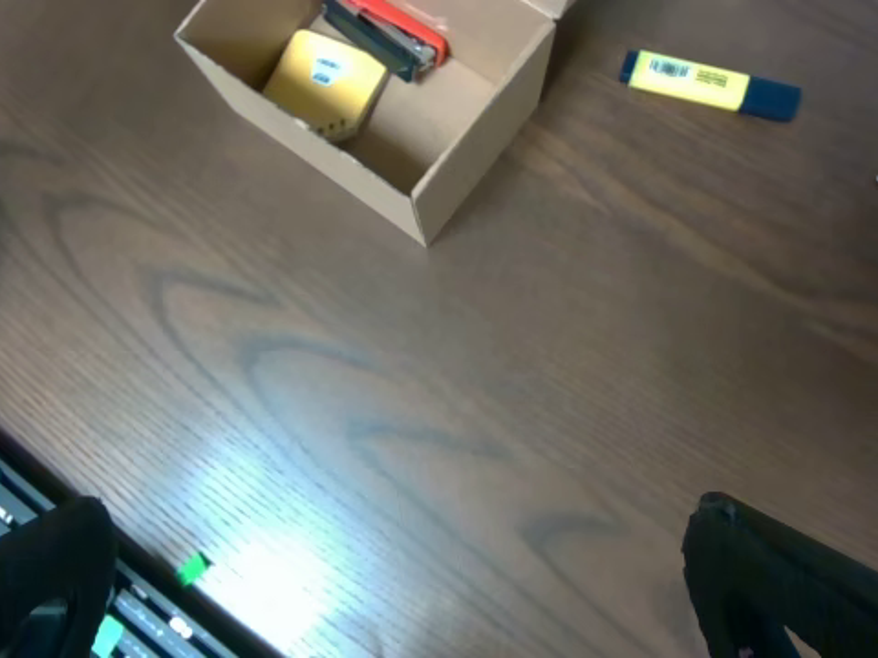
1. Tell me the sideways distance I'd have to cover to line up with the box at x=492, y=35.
Maybe 6.3 cm to the right.
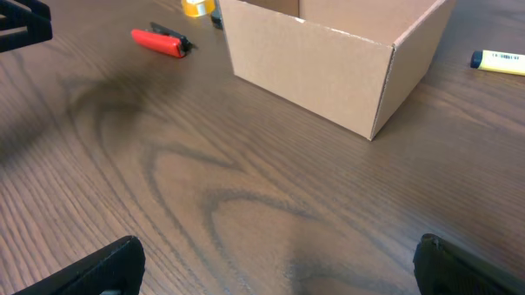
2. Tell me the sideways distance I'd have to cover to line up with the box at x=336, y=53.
Maybe 4.9 cm to the right.
